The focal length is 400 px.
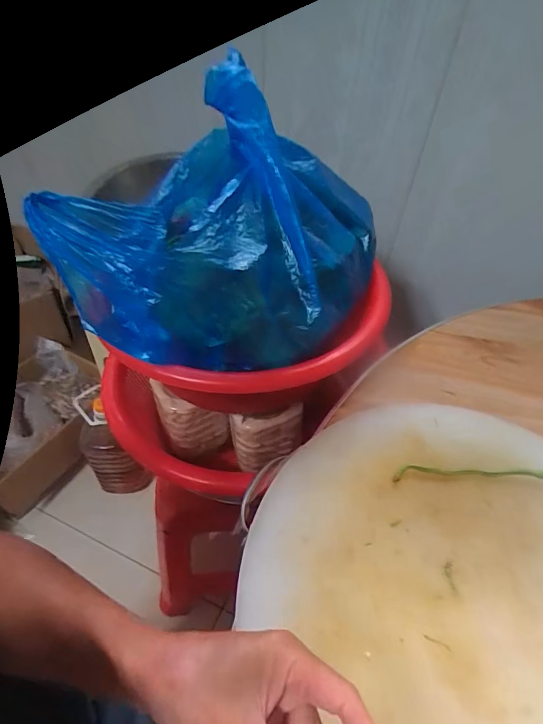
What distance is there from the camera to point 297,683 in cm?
23.6

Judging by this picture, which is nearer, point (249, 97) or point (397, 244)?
point (249, 97)

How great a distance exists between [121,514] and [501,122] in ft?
3.974

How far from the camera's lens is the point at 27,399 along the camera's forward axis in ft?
3.791

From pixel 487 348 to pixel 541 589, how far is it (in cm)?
34.2

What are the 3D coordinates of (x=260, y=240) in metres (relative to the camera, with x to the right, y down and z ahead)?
(-0.010, -0.113, 0.373)

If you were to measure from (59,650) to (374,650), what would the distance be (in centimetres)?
24.0

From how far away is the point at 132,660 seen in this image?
0.252 m

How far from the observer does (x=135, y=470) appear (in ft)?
3.414

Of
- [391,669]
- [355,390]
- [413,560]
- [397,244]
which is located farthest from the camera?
[397,244]

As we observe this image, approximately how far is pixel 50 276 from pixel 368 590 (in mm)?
1337

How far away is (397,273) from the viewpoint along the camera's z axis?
1.035 meters

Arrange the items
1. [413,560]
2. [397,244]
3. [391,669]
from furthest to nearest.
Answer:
[397,244]
[413,560]
[391,669]

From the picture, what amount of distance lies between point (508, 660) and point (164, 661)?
0.862 feet

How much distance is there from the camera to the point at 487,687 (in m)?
0.298

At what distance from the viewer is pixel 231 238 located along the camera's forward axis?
36.6cm

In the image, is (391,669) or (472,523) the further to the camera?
(472,523)

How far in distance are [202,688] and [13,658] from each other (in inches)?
7.28

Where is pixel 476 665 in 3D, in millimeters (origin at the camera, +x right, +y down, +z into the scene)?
(158, 234, 307)

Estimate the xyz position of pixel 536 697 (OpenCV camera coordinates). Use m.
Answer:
(0.197, 0.249, 0.295)

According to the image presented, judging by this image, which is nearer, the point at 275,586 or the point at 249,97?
the point at 275,586

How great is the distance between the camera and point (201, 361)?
41.0cm

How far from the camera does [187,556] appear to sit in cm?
68.9
